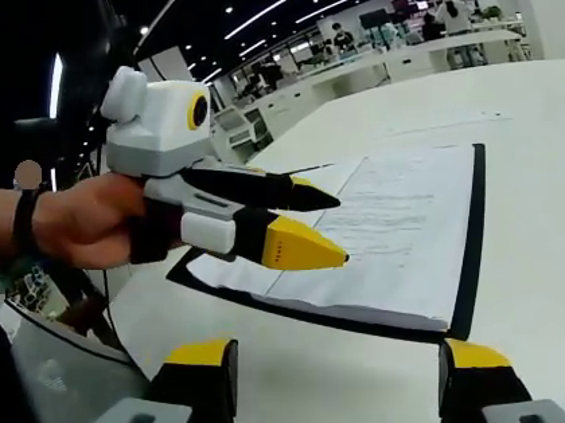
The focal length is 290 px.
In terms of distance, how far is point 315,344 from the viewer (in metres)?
0.22

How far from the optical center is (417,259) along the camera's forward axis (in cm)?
22.1

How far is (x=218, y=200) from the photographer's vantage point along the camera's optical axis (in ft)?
0.57

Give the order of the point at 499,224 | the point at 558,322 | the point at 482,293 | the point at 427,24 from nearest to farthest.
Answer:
1. the point at 558,322
2. the point at 482,293
3. the point at 499,224
4. the point at 427,24

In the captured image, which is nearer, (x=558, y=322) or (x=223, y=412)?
(x=223, y=412)

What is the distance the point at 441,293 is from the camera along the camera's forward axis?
182 millimetres

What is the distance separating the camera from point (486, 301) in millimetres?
164

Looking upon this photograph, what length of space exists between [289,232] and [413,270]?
12.4 cm

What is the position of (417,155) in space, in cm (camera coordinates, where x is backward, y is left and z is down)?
(-38.6, -20.0, -8.7)

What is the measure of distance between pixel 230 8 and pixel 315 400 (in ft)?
18.37

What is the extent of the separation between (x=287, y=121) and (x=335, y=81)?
760 mm

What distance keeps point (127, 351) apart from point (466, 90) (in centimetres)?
91.0

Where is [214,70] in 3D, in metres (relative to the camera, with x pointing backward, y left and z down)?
(-5.207, 1.482, -2.854)

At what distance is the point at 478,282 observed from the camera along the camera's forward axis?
0.593 ft

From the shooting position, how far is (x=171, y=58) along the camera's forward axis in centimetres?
435.2

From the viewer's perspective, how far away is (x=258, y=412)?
0.19m

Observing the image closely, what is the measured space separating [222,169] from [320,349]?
17.0 cm

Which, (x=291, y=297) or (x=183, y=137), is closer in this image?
(x=183, y=137)

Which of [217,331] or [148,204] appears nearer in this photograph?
[148,204]

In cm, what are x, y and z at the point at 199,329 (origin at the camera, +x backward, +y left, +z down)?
(-31.5, 10.5, 14.0)

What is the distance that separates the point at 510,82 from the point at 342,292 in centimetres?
72.1

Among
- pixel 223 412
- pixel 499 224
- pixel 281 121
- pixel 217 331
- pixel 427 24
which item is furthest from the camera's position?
pixel 427 24

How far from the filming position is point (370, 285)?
0.23m
